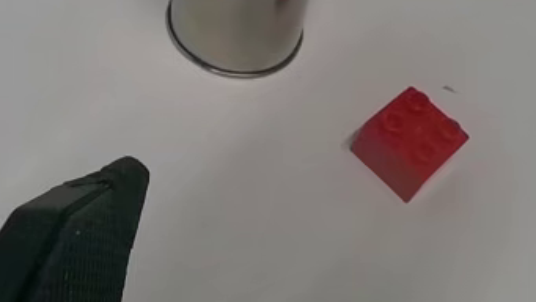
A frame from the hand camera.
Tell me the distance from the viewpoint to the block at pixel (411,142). That's 23.0 cm.
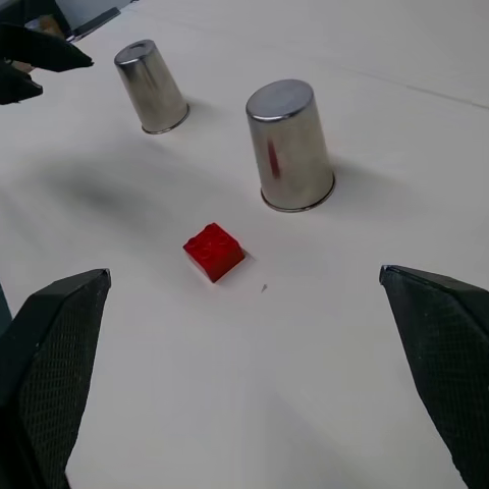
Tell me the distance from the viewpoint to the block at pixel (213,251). That's 27.3 cm.
